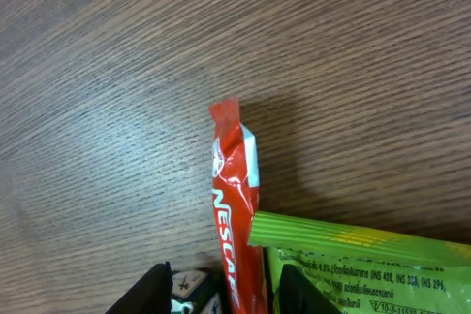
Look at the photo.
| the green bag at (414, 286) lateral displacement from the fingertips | 5.5 cm to the right |
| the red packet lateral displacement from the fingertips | 0.3 cm to the right |
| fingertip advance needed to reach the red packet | 2.2 cm |
